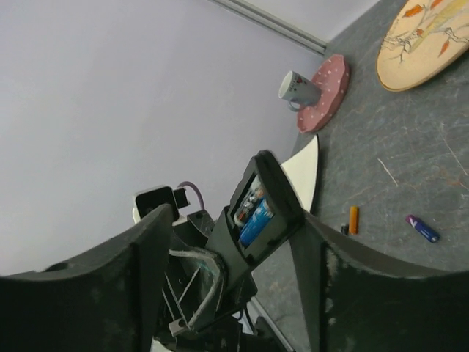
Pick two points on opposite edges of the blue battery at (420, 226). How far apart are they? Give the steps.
True span ≈ 4.2 cm
Edge pixels: (407, 215), (437, 241)
Span in pixels = √((437 - 407)² + (241 - 215)²) = 40 px
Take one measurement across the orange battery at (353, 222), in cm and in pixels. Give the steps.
True span ≈ 4.4 cm
Edge pixels: (353, 205), (353, 234)
Span in pixels = 234 - 205 = 29 px
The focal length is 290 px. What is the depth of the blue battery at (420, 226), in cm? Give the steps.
Depth = focal length · true span / span in pixels = 290 · 4.2 / 40 = 30.4 cm
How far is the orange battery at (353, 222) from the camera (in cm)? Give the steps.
Depth = focal length · true span / span in pixels = 290 · 4.4 / 29 = 44.0 cm
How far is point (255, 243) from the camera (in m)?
0.137
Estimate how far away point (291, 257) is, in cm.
58.4
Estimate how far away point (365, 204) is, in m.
0.431
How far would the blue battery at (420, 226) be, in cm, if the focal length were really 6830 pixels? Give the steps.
Depth = focal length · true span / span in pixels = 6830 · 4.2 / 40 = 717.1 cm
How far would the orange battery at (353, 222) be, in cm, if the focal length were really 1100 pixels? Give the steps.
Depth = focal length · true span / span in pixels = 1100 · 4.4 / 29 = 166.9 cm
